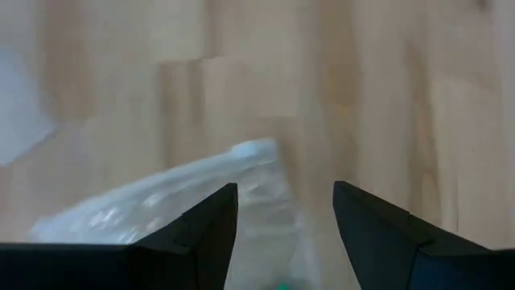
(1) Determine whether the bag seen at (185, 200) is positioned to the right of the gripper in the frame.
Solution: nope
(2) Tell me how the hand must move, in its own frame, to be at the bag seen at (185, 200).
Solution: 61 mm left; 41 mm down; 59 mm forward
